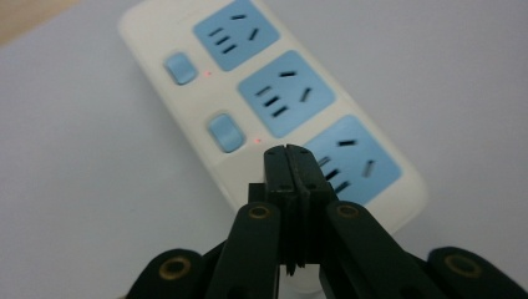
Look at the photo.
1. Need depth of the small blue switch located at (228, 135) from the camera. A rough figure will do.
0.12 m or so.
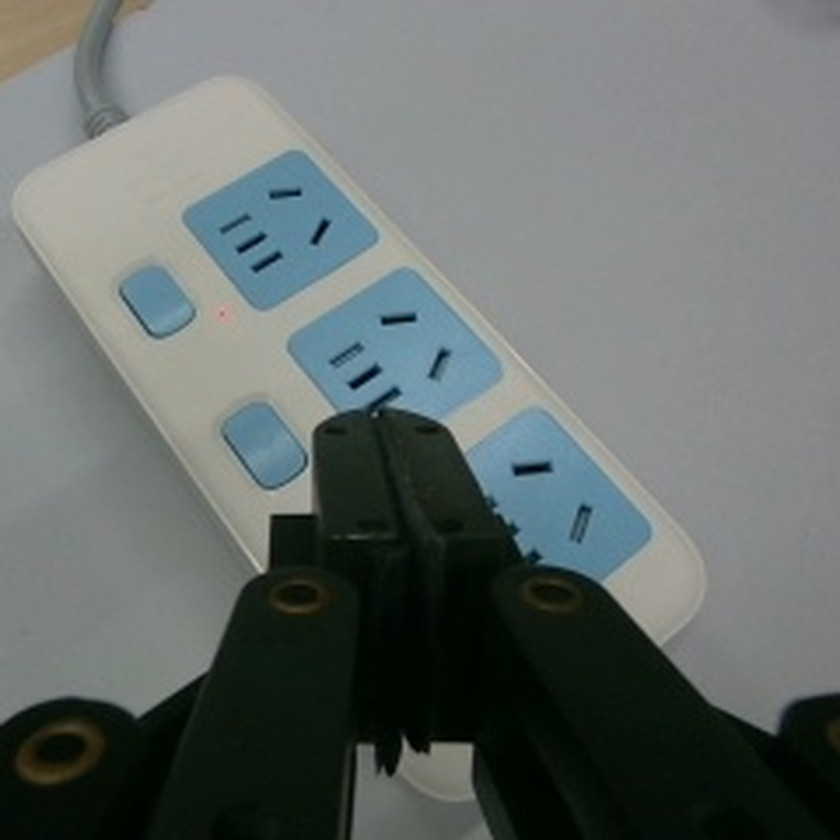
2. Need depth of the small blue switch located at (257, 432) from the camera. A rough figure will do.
0.15 m or so.
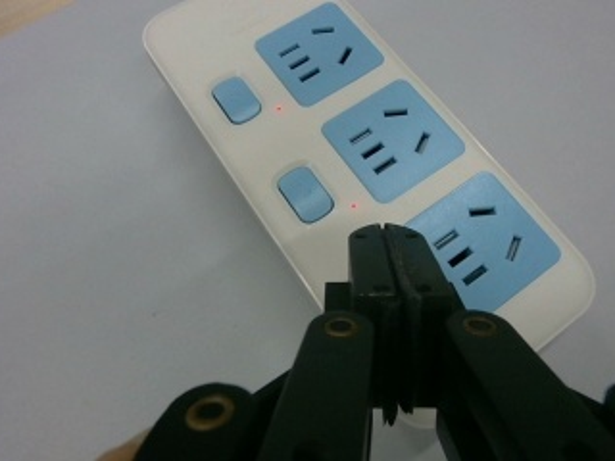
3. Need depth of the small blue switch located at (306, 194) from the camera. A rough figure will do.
0.13 m or so.
